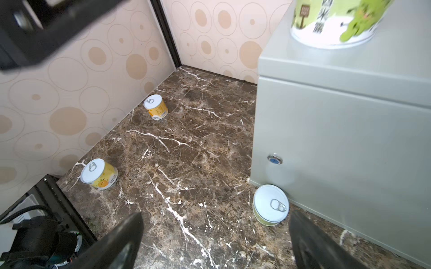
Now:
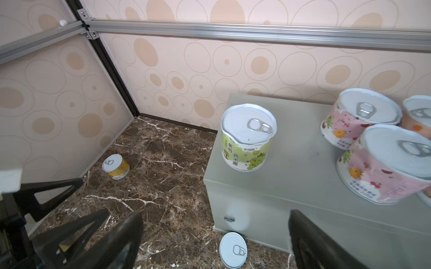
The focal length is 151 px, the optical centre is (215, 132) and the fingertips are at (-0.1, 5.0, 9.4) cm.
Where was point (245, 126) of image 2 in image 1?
out of view
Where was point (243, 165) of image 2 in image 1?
[335, 29]
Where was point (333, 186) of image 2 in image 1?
out of view
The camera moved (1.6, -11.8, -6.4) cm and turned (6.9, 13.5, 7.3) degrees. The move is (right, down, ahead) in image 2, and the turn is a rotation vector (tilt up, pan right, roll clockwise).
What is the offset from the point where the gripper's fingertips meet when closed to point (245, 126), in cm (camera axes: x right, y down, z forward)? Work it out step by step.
Match in image 1: out of view, so can't triangulate
Depth by eye ≈ 20.3 cm
Right of the camera = (x - centre x) * depth / focal length = (245 - 215) * 20.3 / 151 = 4.0 cm
Down from the camera = (y - centre y) * depth / focal length = (126 - 132) * 20.3 / 151 = -0.8 cm
From the fingertips = (right, down, depth) - fingertips = (4.0, -0.8, 20.3) - (-0.1, 5.0, 9.4) = (4.1, -5.8, 10.9) cm
Between the fingers? no
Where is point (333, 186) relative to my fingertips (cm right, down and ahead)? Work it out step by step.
Match in image 1: out of view, so can't triangulate
Depth by eye ≈ 20.8 cm
Right of the camera ≈ 16.3 cm
Down from the camera ≈ 7.0 cm
From the fingertips = (right, down, depth) - fingertips = (16.3, 7.0, 20.8) - (-0.1, 5.0, 9.4) = (16.4, 2.0, 11.4) cm
Between the fingers? no
